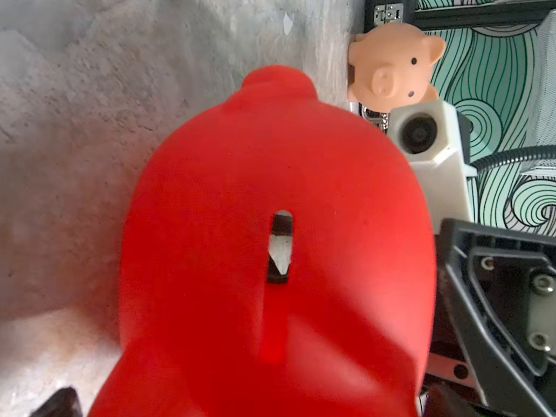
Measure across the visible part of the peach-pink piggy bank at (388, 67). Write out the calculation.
Real span ≈ 9.5 cm
Opposite edges: (353, 67), (433, 67)
Span in pixels = 433 - 353 = 80 px
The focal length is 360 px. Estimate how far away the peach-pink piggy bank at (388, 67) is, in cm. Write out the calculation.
Depth = focal length * real span / span in pixels = 360 * 9.5 / 80 = 42.8 cm
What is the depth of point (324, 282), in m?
0.078
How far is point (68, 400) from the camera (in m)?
0.088
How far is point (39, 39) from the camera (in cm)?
9.8
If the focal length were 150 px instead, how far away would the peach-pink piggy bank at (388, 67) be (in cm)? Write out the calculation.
Depth = focal length * real span / span in pixels = 150 * 9.5 / 80 = 17.8 cm
